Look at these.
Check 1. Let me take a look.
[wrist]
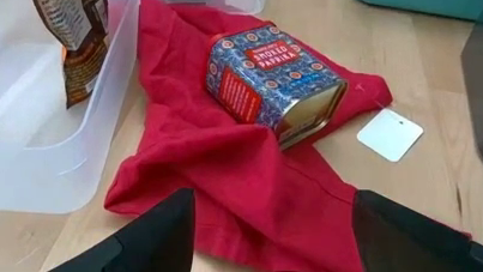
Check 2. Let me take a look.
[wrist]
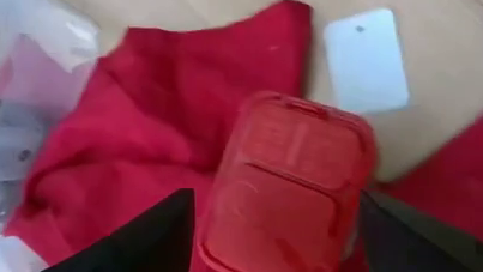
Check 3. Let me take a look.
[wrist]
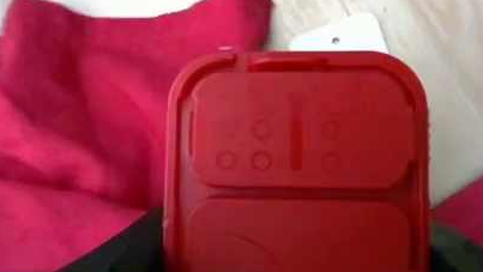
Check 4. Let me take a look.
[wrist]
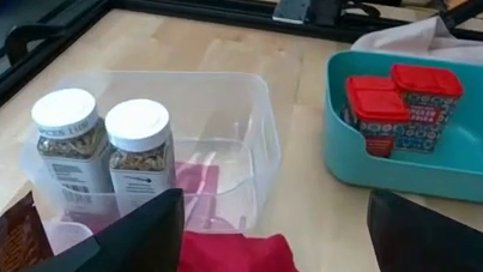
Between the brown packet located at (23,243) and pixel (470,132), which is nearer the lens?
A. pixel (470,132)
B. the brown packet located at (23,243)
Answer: B. the brown packet located at (23,243)
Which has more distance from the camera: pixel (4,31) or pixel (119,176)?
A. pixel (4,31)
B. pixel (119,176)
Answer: A. pixel (4,31)
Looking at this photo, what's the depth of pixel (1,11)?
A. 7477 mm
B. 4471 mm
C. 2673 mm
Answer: C. 2673 mm
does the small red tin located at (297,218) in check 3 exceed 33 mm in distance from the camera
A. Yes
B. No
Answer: A. Yes
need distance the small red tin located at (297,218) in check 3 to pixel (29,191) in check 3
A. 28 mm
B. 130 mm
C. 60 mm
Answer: B. 130 mm
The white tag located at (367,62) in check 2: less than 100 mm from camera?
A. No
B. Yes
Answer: A. No
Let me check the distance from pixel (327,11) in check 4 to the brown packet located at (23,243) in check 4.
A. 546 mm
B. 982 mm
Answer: A. 546 mm
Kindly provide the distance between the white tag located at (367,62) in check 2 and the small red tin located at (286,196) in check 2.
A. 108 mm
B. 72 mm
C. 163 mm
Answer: A. 108 mm
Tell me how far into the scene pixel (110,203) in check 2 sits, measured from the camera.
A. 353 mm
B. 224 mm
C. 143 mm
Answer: B. 224 mm
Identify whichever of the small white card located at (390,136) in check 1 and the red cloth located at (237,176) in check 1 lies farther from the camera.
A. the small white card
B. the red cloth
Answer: A. the small white card
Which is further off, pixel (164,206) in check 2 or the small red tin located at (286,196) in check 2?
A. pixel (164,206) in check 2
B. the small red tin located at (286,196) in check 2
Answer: B. the small red tin located at (286,196) in check 2
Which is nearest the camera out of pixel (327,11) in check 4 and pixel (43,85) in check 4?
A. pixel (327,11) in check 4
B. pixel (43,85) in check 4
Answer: B. pixel (43,85) in check 4
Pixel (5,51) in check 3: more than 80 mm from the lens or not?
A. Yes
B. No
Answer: A. Yes
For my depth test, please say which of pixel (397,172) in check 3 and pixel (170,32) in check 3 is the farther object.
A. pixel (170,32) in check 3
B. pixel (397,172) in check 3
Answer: A. pixel (170,32) in check 3
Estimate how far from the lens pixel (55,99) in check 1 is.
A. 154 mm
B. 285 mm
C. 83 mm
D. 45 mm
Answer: B. 285 mm
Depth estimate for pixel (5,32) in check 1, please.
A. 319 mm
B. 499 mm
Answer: A. 319 mm
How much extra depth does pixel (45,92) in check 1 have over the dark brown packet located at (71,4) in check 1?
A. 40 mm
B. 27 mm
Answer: A. 40 mm
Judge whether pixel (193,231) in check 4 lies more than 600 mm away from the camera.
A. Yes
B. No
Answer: B. No
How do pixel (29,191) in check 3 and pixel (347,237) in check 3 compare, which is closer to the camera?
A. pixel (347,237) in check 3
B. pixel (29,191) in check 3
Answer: A. pixel (347,237) in check 3
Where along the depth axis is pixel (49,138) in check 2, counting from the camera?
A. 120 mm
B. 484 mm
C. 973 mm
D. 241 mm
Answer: D. 241 mm
